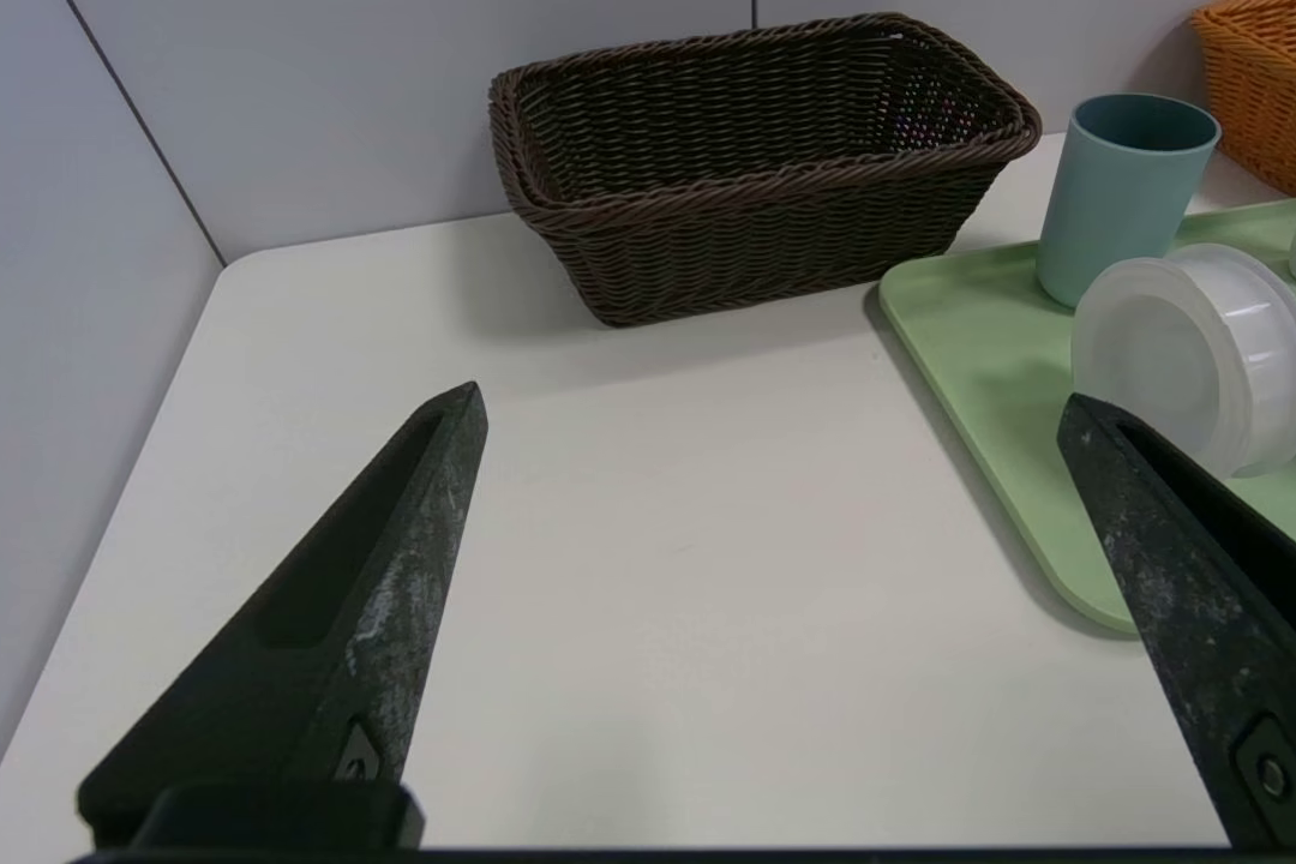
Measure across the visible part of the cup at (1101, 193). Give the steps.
Real span ≈ 6.8 cm
Edges: (1057, 174), (1178, 226)
Span in the image = √((1178 − 1057)² + (226 − 174)²) = 132 px
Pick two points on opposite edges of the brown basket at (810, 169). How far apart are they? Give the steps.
Real span ≈ 28.8 cm
Edges: (512, 205), (1037, 114)
Span in the image = √((1037 − 512)² + (205 − 114)²) = 533 px
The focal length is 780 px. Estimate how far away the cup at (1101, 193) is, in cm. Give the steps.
Depth = focal length × real span ÷ span in the image = 780 × 6.8 ÷ 132 = 40.2 cm
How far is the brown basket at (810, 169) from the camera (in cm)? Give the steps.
Depth = focal length × real span ÷ span in the image = 780 × 28.8 ÷ 533 = 42.1 cm
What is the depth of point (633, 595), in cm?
33.7
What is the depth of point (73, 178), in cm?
41.2
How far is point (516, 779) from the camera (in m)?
0.283
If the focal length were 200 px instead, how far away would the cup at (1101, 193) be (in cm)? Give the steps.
Depth = focal length × real span ÷ span in the image = 200 × 6.8 ÷ 132 = 10.3 cm
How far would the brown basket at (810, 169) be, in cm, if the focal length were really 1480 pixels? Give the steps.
Depth = focal length × real span ÷ span in the image = 1480 × 28.8 ÷ 533 = 80.0 cm
